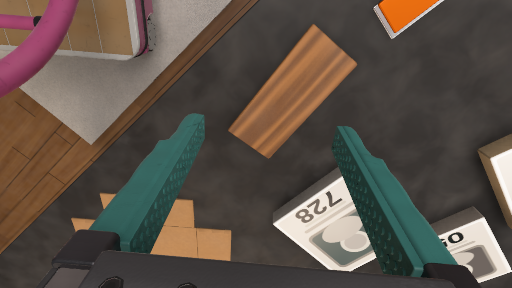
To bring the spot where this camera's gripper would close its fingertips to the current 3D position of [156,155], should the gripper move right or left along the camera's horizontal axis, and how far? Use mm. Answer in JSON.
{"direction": "left", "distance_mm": 52}

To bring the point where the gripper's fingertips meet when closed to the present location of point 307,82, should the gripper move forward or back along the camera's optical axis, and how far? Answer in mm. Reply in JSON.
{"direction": "forward", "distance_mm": 102}

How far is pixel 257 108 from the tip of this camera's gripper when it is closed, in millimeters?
122

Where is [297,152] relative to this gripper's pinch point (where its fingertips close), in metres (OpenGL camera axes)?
(0.041, -0.018, -0.148)

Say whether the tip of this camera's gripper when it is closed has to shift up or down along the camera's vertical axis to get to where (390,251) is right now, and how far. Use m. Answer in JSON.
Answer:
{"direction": "down", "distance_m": 0.043}

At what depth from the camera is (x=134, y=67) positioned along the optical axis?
988mm

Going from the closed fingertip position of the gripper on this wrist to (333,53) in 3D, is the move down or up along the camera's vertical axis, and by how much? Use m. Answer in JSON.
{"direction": "up", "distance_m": 0.080}

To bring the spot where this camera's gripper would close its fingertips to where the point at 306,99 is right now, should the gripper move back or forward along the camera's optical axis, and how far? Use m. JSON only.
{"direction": "forward", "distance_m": 0.111}

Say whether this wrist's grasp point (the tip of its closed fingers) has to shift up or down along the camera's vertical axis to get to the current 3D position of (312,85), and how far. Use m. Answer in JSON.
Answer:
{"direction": "up", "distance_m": 0.052}

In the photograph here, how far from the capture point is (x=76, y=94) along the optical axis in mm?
1049

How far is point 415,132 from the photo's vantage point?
11.68 inches

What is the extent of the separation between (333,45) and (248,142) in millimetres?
134

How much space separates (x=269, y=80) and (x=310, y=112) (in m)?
0.056

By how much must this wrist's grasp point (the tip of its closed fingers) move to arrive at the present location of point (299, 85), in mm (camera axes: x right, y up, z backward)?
(36, 52, -104)

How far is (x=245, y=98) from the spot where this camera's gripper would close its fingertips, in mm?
128

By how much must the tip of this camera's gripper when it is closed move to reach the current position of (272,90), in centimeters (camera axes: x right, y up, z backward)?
(0.9, 4.8, -10.8)

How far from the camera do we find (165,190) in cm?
10.1

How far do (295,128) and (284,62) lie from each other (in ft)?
0.238

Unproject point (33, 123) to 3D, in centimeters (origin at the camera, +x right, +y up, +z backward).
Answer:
(-94.6, 8.7, -113.2)

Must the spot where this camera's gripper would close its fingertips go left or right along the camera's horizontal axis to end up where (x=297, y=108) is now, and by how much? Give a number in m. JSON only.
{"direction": "right", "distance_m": 0.036}
